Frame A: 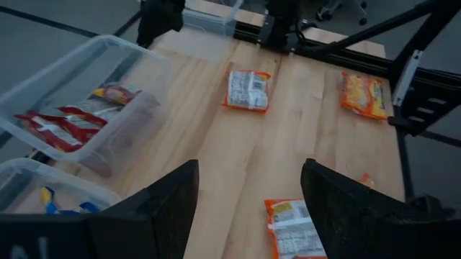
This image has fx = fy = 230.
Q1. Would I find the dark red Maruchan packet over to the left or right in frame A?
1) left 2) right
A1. 1)

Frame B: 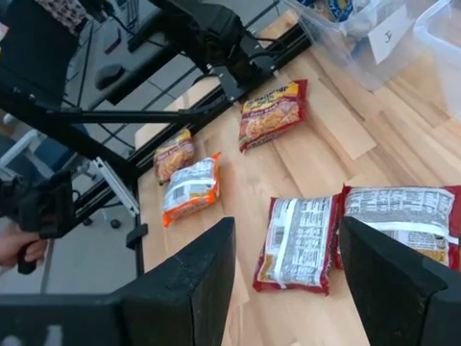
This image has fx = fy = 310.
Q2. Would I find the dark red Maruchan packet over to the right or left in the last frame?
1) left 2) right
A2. 2)

